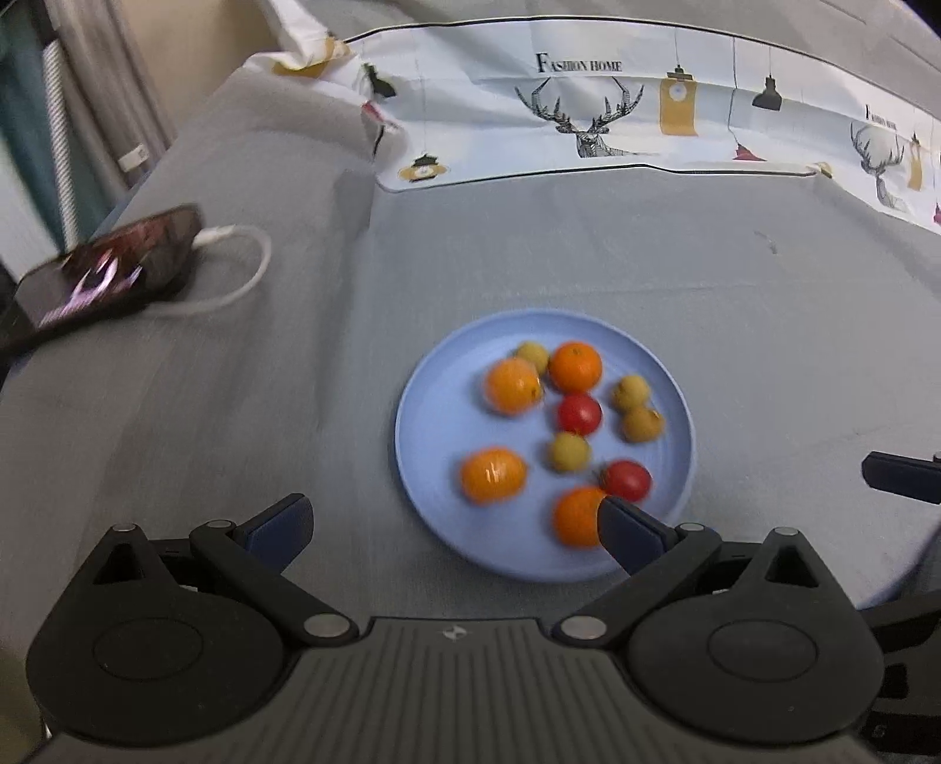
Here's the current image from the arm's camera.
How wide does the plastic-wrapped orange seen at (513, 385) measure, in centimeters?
3.8 cm
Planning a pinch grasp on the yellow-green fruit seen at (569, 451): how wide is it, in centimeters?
2.9 cm
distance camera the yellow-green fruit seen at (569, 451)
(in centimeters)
26.9 cm
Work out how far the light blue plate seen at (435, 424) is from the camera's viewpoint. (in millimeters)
295 mm
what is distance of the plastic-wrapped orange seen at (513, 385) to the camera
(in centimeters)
28.4 cm
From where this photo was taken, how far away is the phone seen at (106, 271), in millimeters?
181 mm
